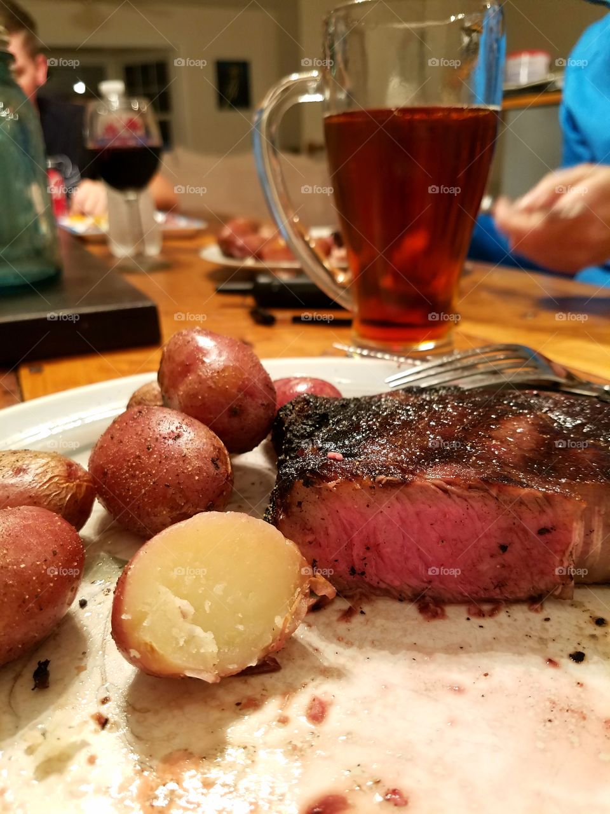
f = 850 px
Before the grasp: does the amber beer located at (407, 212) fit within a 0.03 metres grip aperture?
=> no
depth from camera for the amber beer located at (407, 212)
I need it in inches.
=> ~15.0 inches
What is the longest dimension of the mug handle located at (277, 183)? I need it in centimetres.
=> ~11.5 centimetres
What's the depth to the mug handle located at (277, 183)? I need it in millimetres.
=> ~424 millimetres
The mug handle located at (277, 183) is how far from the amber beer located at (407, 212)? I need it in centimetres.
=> ~7.8 centimetres
